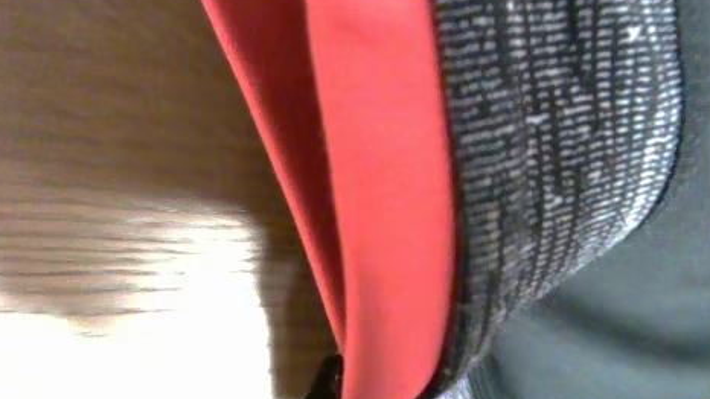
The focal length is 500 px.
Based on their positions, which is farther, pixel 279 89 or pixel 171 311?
pixel 171 311

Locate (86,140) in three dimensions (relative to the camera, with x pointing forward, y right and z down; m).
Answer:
(0.099, -0.053, -0.012)

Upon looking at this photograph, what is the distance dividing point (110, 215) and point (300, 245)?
4.3 centimetres

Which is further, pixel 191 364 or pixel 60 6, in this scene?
pixel 191 364

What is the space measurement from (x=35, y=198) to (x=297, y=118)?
5.5 centimetres

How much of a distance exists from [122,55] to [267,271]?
0.06m

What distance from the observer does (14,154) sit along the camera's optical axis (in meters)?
0.10

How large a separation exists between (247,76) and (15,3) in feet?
0.14

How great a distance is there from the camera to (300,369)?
137mm

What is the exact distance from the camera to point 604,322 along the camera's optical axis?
16.8cm

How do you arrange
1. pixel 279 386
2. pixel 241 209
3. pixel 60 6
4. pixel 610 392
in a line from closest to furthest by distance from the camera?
pixel 60 6
pixel 241 209
pixel 279 386
pixel 610 392

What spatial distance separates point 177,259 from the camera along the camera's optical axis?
114mm

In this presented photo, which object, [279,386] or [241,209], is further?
[279,386]

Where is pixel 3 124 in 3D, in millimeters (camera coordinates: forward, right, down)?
(93, -65, -14)

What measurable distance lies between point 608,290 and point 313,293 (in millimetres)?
101

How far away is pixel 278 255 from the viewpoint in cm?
12.2

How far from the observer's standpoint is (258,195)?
11.5cm

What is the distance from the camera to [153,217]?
0.356 ft

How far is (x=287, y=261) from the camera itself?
0.12 metres

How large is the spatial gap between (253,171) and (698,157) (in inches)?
5.49

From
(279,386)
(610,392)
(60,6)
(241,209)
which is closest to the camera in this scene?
(60,6)

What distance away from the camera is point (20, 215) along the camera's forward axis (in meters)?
0.10

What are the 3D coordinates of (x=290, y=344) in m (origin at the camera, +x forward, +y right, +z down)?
(0.133, -0.017, 0.039)
